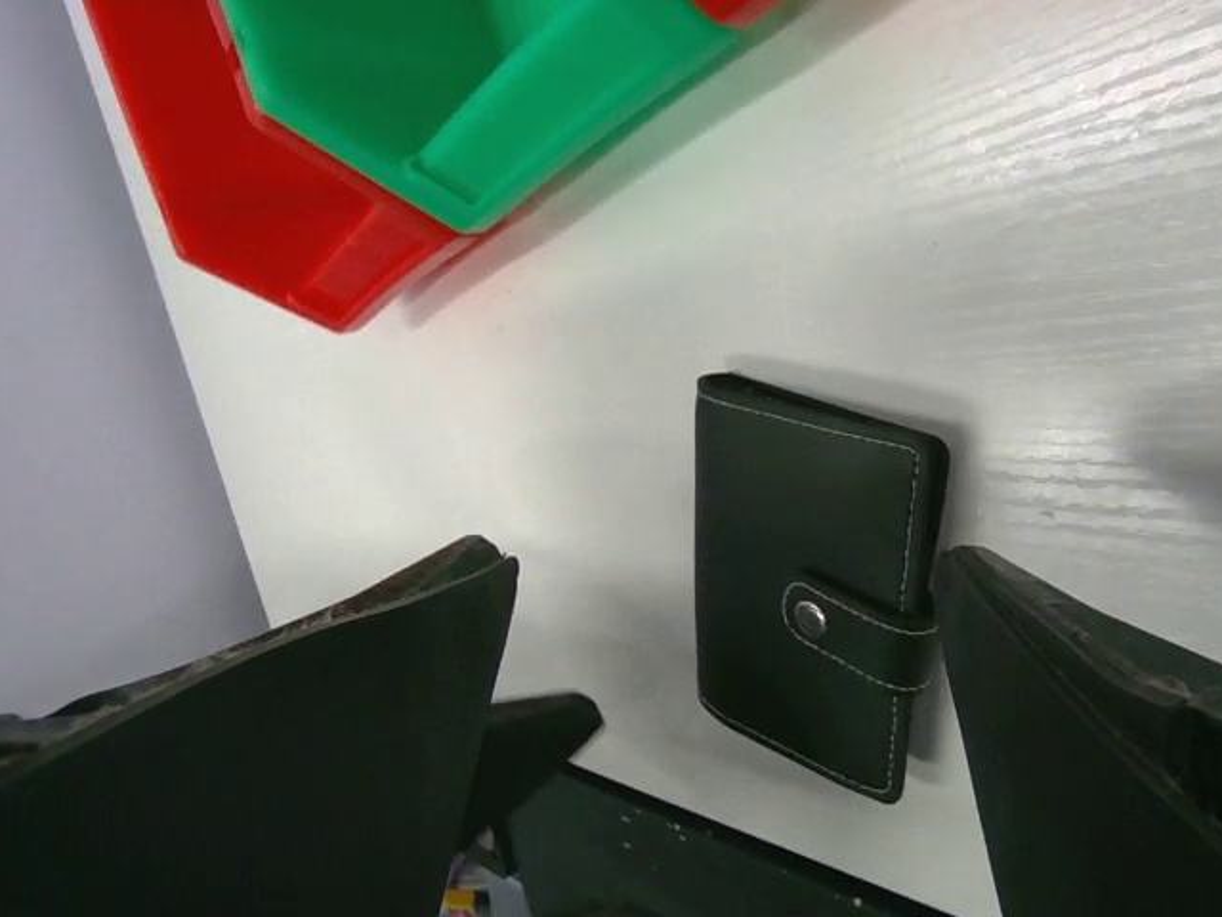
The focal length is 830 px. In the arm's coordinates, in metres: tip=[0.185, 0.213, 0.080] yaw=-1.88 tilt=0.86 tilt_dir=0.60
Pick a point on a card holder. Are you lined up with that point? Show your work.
Card holder: at (821, 478)
Where the gripper would land, going straight down: (898, 463)
Gap right in the image ≈ -0.020 m
Gap up in the image ≈ -0.010 m
Image right, in the arm's axes = (cos(yaw), sin(yaw)) = (cos(-1.88), sin(-1.88)) = (-0.304, -0.953)
Image up, in the arm's axes = (-sin(yaw), cos(yaw)) = (0.953, -0.304)
Move = gap right × image right + gap up × image up = -0.020 × (-0.304, -0.953) + (-0.010) × (0.953, -0.304) = (-0.003, 0.022) m
Goal = tip + move = (0.185, 0.213) + (-0.003, 0.022) = (0.182, 0.235) m
Length of the move = √((-0.003)² + 0.022²) = 0.022 m
Lined up (within 0.02 m)? 0.022 ≥ 0.02, so no
